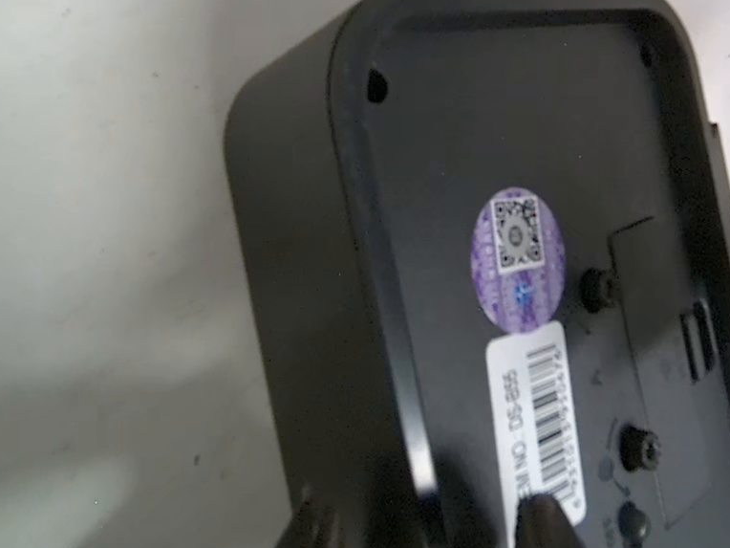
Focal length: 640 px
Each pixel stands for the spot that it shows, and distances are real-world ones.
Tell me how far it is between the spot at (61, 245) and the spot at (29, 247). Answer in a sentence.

Going straight from the spot at (61, 245) to the spot at (29, 247) covers 0.4cm.

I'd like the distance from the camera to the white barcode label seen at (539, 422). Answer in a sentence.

Measured from the camera, the white barcode label seen at (539, 422) is 10.9cm away.

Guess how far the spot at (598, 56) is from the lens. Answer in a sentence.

The camera is separated from the spot at (598, 56) by 11.9cm.

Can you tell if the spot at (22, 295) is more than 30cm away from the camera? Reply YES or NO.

NO.

